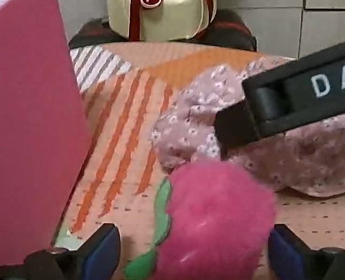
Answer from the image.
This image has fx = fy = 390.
Q1. Camera-wise, the spot at pixel (309, 129) or the pink plush near (213, 231), which is closer?
A1. The pink plush near (213, 231)

Q2. The spot at pixel (154, 246) vs the spot at pixel (337, 271), which is nearer the lens?
A2. The spot at pixel (337, 271)

Q3. From the camera, how far is the spot at pixel (23, 205)?
A3. 15.6 cm

Q4. What's the depth to the spot at pixel (52, 136)?
A4. 18.3 cm

Q5. How far is the spot at pixel (219, 94) from where the picture was taken?
A5. 21.0 cm

